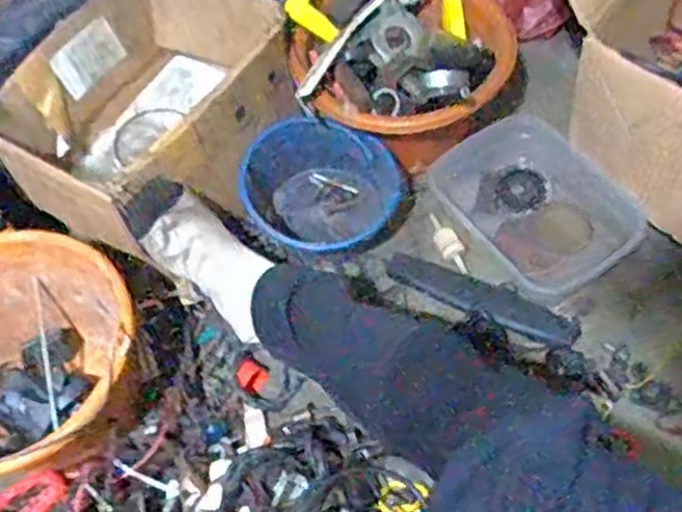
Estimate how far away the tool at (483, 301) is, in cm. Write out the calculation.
Edge pixels: (387, 259), (576, 339)
Real size parallel to the image plane ≈ 24.9 cm
Size in the image = √((576 − 387)² + (339 − 259)²) = 205 px
Focal length ≈ 740 px
Distance = focal length × real size ÷ size in the image = 740 × 24.9 ÷ 205 = 89.9 cm
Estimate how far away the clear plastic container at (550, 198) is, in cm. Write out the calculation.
Edge pixels: (468, 138), (603, 274)
Real size parallel to the image plane ≈ 24.6 cm
Size in the image = √((603 − 468)² + (274 − 138)²) = 192 px
Distance = focal length × real size ÷ size in the image = 740 × 24.6 ÷ 192 = 94.8 cm
